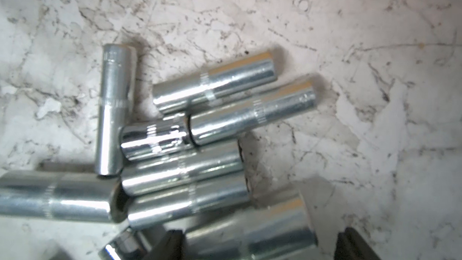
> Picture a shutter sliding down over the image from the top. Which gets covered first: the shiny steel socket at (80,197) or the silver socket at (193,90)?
the silver socket
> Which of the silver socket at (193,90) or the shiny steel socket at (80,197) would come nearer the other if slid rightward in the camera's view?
the shiny steel socket
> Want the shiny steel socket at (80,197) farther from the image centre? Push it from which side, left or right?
right
